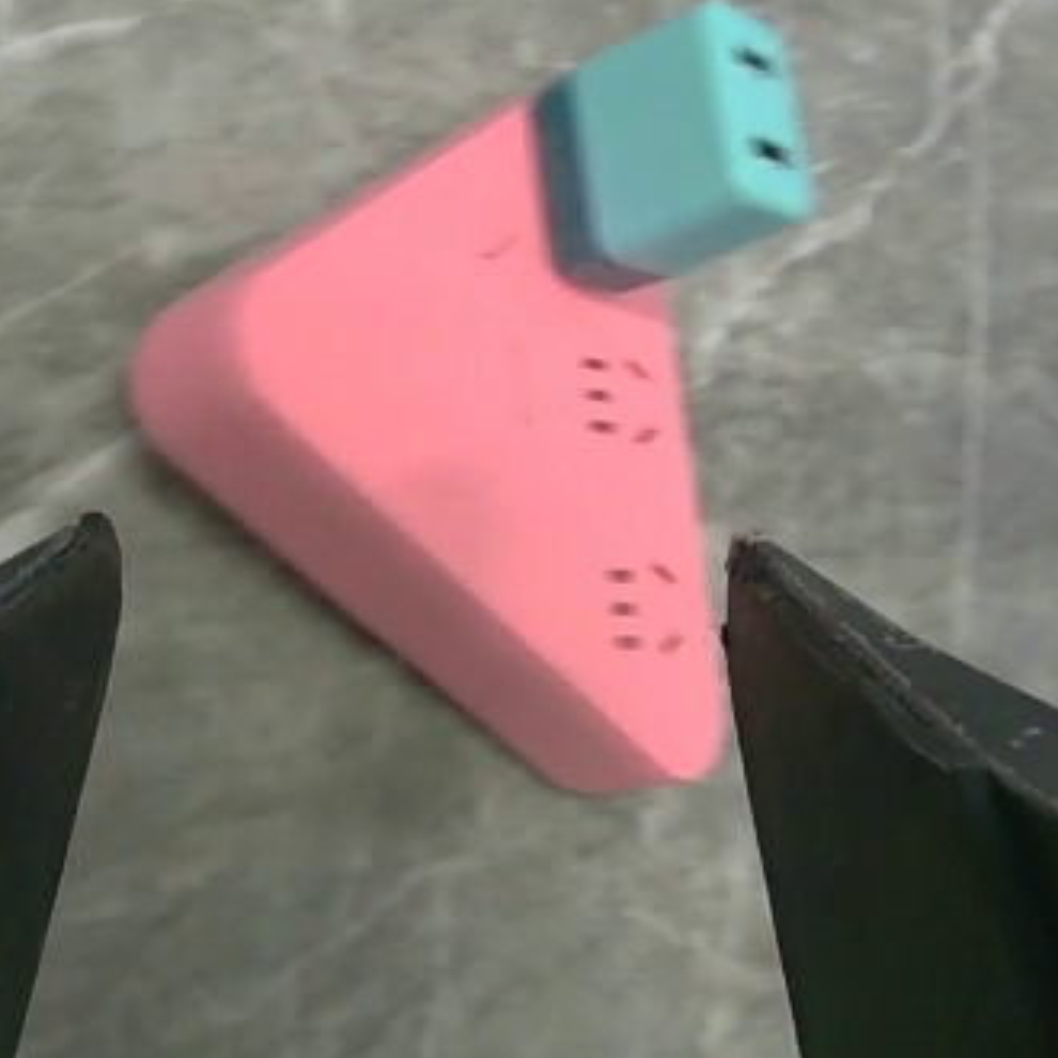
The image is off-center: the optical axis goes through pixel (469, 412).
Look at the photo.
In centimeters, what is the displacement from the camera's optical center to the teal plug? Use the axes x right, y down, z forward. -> (3.6, -4.9, 22.4)
